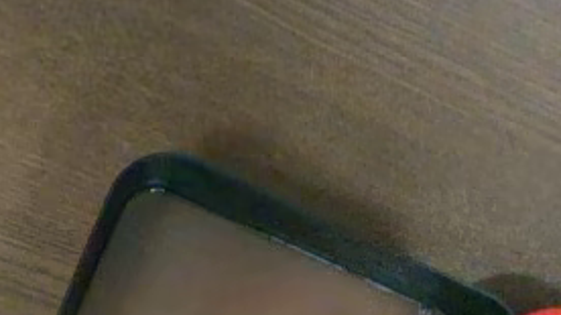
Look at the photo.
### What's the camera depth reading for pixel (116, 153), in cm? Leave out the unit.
29.2

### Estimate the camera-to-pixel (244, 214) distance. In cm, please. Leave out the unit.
29.5

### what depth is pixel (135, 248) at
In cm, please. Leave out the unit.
28.1

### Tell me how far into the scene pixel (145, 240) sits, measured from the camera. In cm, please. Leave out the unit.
28.4

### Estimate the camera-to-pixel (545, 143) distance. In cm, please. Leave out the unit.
36.9

